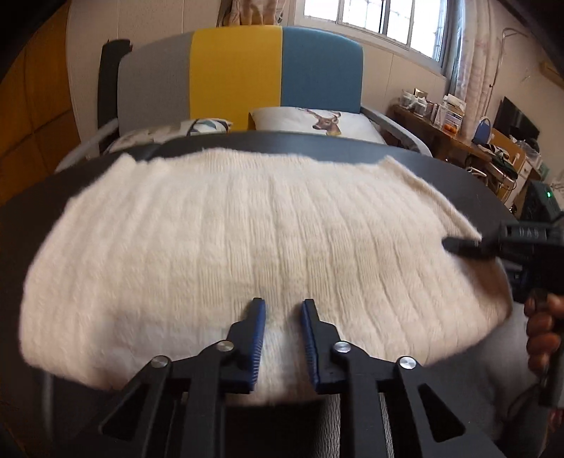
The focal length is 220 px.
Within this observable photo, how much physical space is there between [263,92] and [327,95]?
0.918 feet

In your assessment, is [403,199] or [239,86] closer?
[403,199]

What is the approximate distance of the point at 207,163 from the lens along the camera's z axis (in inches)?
9.04

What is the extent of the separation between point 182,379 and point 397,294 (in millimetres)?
136

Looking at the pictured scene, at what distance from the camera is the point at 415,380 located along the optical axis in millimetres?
55

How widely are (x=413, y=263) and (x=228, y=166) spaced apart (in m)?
0.208

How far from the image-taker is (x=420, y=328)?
11.5cm

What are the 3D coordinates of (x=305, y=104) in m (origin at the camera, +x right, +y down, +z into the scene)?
(0.105, -0.612, 0.782)

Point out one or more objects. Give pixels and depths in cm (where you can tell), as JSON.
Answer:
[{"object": "cluttered desk", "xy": [458, 141]}, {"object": "cream knitted sweater", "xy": [268, 225], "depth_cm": 16.3}]

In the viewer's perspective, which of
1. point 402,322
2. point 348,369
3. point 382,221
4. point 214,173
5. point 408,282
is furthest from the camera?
point 214,173

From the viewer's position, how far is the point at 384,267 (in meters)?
0.146

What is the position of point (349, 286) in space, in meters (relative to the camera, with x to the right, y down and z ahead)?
(0.045, 0.025, 0.136)

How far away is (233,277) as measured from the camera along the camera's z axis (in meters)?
0.134

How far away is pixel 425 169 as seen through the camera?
385 millimetres

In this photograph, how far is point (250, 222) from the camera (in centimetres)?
16.3

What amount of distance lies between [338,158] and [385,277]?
0.278m

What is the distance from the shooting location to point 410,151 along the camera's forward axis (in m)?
0.453

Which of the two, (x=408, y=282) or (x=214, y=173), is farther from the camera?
(x=214, y=173)
